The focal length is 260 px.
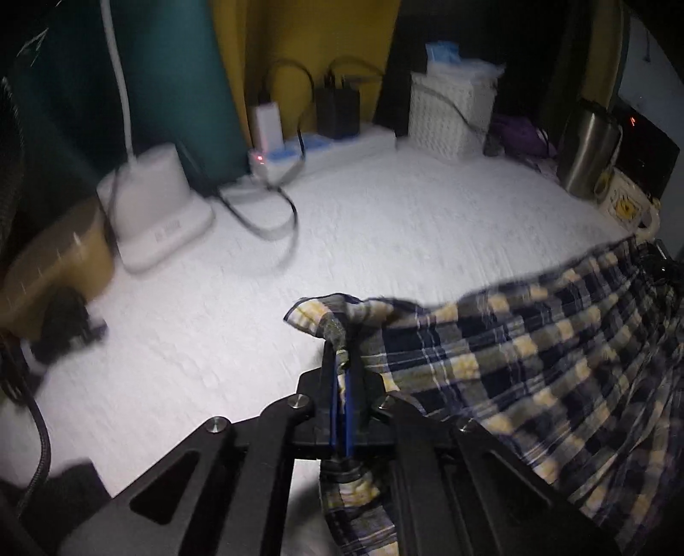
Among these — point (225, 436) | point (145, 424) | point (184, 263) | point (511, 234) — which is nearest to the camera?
point (225, 436)

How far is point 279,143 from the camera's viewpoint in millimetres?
269

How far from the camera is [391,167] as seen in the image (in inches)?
11.39

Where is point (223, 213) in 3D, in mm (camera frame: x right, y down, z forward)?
(-114, -70, 234)

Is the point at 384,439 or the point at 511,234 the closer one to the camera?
the point at 384,439

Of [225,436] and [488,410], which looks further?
[488,410]

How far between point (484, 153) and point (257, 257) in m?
0.367

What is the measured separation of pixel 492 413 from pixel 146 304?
24.4 centimetres

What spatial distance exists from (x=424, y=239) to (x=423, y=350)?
0.333ft

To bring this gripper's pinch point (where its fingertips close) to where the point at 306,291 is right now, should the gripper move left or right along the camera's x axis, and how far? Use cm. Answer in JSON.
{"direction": "left", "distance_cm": 2.1}

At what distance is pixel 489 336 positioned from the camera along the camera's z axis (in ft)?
0.473

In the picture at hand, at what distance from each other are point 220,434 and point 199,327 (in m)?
0.108

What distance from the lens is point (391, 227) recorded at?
0.217 m

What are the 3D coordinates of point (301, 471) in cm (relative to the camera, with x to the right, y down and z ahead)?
(-1.8, 8.9, 10.2)

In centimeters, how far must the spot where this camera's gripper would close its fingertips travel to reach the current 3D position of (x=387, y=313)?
3.9

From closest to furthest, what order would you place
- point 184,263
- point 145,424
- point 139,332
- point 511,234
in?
point 145,424 → point 139,332 → point 184,263 → point 511,234

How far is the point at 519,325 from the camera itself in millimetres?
146

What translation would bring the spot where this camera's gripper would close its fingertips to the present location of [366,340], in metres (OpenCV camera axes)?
(0.016, -0.003, 0.014)

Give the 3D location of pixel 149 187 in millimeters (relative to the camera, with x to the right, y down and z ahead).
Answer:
(-174, -89, 182)

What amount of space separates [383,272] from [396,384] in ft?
0.271

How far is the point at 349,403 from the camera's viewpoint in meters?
0.081

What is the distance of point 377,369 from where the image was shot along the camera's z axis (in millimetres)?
135

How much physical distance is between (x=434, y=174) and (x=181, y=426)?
1.111 ft

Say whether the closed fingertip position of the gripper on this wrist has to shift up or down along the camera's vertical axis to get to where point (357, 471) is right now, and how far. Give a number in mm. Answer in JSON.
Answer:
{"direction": "down", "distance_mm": 41}

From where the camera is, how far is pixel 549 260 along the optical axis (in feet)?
0.628

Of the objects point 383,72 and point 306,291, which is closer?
point 306,291

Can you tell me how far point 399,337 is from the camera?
147 mm
